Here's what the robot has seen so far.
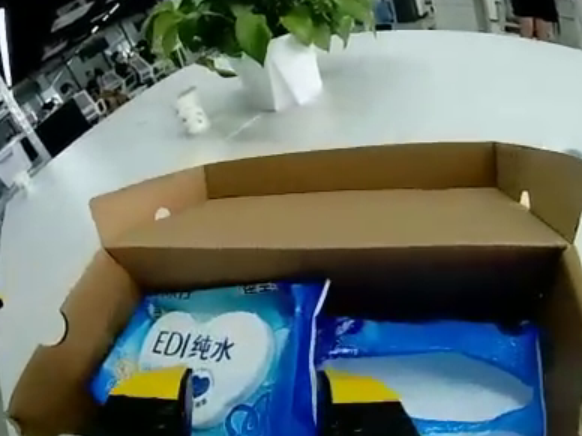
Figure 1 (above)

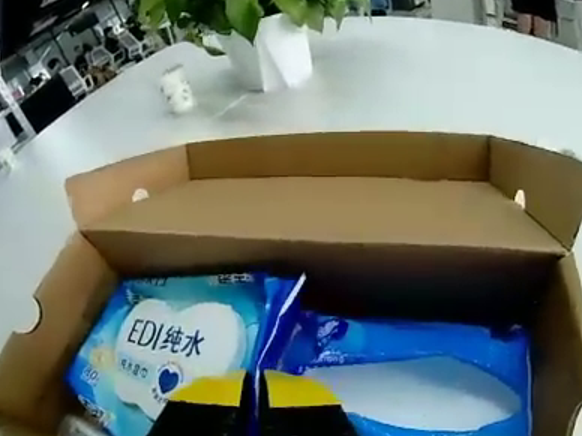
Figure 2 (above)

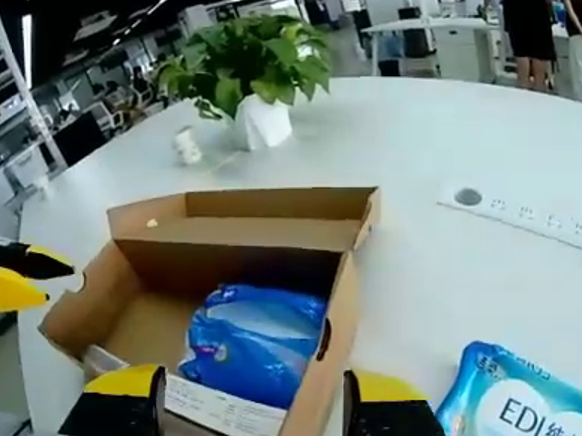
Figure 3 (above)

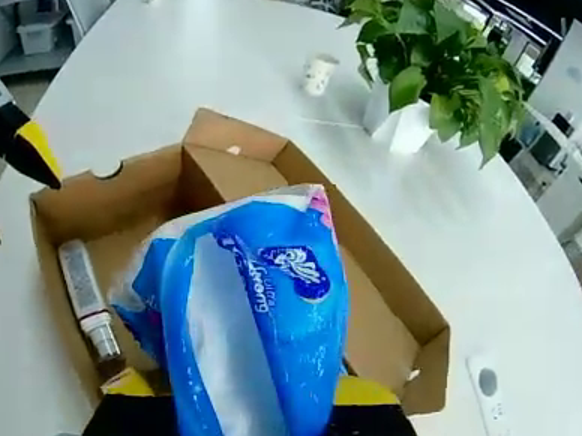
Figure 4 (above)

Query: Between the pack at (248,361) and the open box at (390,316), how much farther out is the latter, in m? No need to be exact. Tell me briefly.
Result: Approximately 0.23 metres.
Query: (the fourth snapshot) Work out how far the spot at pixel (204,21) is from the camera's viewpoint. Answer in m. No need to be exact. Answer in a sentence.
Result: The depth is 0.80 metres.
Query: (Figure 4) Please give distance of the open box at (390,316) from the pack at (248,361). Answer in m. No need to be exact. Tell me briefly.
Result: roughly 0.27 metres
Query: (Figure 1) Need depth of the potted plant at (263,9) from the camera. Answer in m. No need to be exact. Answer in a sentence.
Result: That's 0.39 metres.
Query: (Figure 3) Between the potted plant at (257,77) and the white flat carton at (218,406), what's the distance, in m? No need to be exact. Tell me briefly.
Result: Looks like 0.54 metres.
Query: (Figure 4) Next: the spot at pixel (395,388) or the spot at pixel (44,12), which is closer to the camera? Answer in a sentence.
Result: The spot at pixel (395,388) is closer to the camera.
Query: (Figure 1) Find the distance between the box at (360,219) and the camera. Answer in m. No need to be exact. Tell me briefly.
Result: Depth: 0.19 metres.
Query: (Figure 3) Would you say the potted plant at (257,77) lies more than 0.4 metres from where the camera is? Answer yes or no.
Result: Yes.
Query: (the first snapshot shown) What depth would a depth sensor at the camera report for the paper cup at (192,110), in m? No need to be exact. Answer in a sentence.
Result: I'd say 0.55 metres.
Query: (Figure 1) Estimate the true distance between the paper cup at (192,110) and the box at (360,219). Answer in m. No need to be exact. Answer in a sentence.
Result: My estimate is 0.48 metres.
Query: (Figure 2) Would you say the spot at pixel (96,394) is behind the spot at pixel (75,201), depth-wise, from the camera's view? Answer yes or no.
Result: No.
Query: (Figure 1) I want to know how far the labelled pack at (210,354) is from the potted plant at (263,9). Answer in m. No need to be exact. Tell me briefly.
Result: roughly 0.44 metres
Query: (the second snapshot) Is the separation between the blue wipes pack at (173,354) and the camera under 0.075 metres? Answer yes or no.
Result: No.
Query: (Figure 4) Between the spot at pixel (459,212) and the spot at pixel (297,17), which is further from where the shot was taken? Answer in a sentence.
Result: The spot at pixel (297,17) is the farther one.
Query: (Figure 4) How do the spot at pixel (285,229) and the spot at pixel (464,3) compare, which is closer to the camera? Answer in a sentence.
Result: I'd say the spot at pixel (285,229).
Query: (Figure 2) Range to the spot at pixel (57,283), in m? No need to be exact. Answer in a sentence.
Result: I'd estimate 0.17 metres.
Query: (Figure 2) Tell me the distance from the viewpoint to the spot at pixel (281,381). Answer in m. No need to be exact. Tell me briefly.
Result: Around 0.10 metres.
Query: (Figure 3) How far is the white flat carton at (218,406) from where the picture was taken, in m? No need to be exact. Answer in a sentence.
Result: It's about 0.18 metres away.
